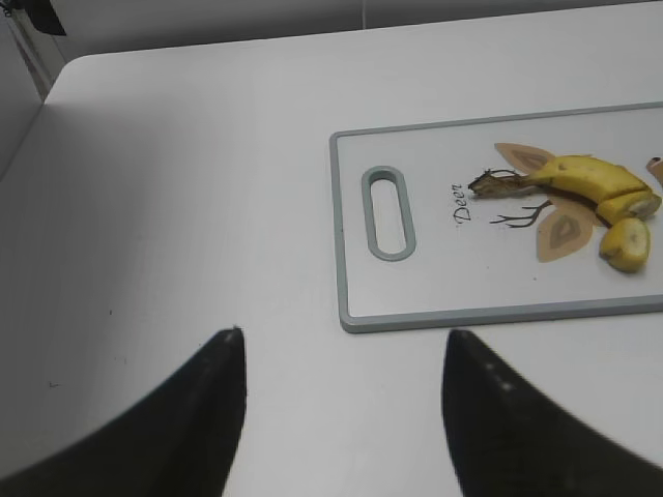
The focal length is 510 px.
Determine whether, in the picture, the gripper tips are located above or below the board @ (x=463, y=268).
below

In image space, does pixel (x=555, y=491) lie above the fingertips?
no

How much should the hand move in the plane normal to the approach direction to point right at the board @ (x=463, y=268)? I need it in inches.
right: 3.9 inches, down: 3.8 inches

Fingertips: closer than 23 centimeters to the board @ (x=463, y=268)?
no

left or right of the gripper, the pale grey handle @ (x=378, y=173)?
right

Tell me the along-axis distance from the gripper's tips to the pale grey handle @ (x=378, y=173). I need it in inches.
14.6 inches

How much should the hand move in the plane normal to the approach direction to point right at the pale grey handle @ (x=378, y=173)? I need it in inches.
right: 1.5 inches, down: 1.7 inches

